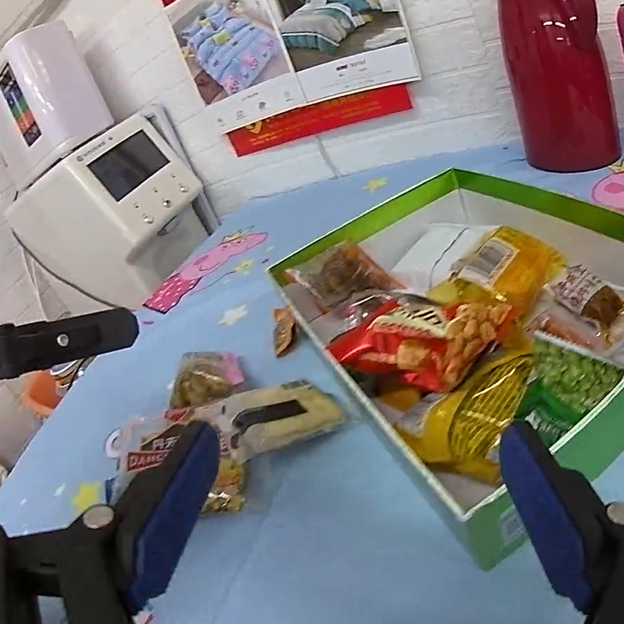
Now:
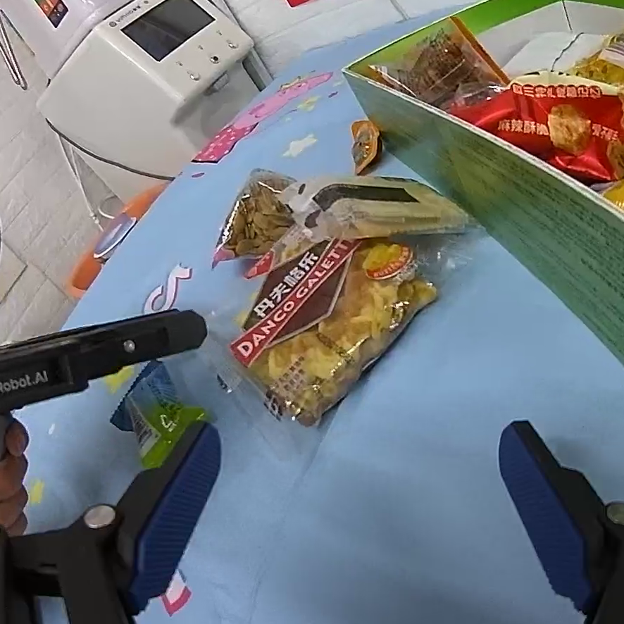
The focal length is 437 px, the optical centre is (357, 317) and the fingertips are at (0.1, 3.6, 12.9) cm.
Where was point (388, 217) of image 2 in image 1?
[283, 433]
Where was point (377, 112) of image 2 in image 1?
[290, 311]
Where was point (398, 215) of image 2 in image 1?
[290, 430]
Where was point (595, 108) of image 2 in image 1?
[432, 342]
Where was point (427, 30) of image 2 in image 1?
[332, 239]
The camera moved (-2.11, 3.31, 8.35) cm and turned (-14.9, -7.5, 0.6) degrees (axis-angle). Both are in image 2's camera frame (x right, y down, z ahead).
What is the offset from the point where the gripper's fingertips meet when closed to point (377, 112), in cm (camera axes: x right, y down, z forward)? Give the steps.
Match in image 1: (290, 311)
Lens distortion: too large to triangulate
Depth ≈ 24.7 cm
Right of the camera ≈ 1.3 cm
Down from the camera ≈ -12.6 cm
From the fingertips = (right, down, depth) - fingertips = (1.3, -12.6, 24.7) - (0.1, 3.6, 12.9) = (1.2, -16.2, 11.8) cm
Between the fingers? no
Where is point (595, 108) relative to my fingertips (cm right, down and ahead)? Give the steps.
Match in image 1: (432, 342)
Lens distortion: too large to triangulate
Depth ≈ 13.1 cm
Right of the camera ≈ 8.9 cm
Down from the camera ≈ -7.8 cm
From the fingertips = (right, down, depth) - fingertips = (8.9, -7.8, 13.1) - (0.1, 3.6, 12.9) = (8.8, -11.4, 0.2) cm
Between the fingers? no
